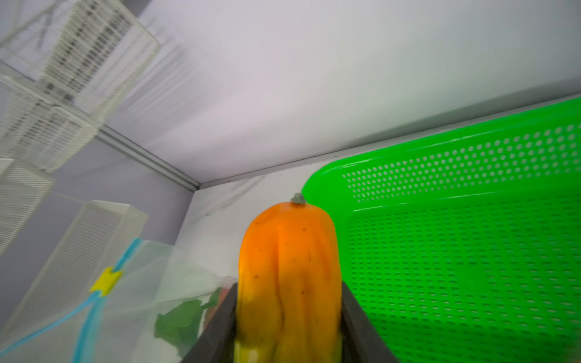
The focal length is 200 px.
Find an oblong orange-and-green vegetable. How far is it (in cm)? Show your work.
Location: (287, 267)
Edges: (238, 280), (341, 281)
Span in pixels = √((341 - 238)² + (281 - 280)²) = 103 px
True span ≈ 3.8 cm
Depth = focal length · true span / span in pixels = 200 · 3.8 / 103 = 7.4 cm
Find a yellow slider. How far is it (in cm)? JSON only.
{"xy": [105, 280], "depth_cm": 13.1}
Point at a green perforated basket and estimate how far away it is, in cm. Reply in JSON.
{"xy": [471, 150], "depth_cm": 23.7}
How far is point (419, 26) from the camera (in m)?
0.24
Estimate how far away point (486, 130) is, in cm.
21.9
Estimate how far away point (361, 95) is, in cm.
33.0
